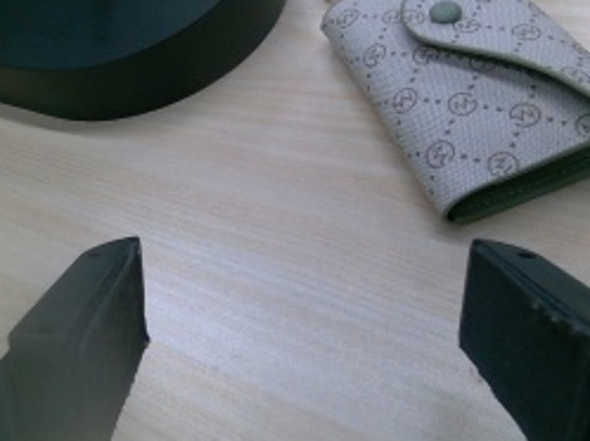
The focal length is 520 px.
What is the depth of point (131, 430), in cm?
14.9
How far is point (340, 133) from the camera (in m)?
0.188
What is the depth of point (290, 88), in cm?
20.6
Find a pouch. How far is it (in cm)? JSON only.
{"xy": [479, 86], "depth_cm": 15.6}
